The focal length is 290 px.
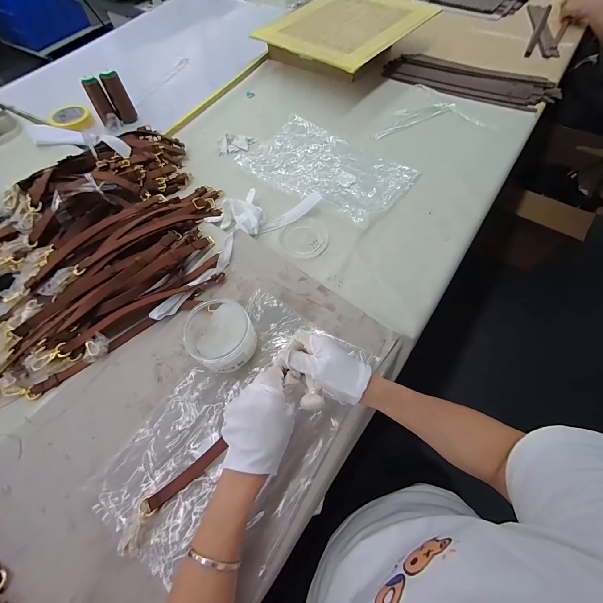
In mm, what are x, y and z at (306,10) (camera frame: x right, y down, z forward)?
(16, -965, 958)

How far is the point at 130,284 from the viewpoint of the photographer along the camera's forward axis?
1.611 feet

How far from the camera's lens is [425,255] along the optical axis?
0.56 metres

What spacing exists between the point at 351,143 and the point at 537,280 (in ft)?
3.32

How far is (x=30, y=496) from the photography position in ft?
1.26

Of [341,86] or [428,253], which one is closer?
[428,253]

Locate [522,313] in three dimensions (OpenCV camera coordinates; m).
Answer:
(0.976, 0.054, 1.275)

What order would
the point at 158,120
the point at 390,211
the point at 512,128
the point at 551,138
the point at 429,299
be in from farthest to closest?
the point at 551,138, the point at 158,120, the point at 512,128, the point at 390,211, the point at 429,299

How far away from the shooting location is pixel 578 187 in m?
1.18

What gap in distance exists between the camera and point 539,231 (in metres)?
1.13

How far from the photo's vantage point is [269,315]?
490 millimetres

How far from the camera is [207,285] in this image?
1.723 ft

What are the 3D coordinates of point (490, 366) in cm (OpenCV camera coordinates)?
(95.1, 32.8, 145.3)

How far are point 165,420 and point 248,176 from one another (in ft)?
1.76

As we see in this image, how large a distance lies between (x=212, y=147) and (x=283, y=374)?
0.66 meters

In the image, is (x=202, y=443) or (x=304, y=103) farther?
(x=304, y=103)

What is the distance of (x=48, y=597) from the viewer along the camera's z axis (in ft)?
1.10

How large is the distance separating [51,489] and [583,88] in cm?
191.1

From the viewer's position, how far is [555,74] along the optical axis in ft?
2.70

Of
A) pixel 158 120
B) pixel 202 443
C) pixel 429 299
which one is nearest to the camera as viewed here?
pixel 202 443

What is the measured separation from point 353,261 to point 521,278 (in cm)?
109.6

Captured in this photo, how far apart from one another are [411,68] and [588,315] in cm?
107.2

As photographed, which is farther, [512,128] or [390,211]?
[512,128]
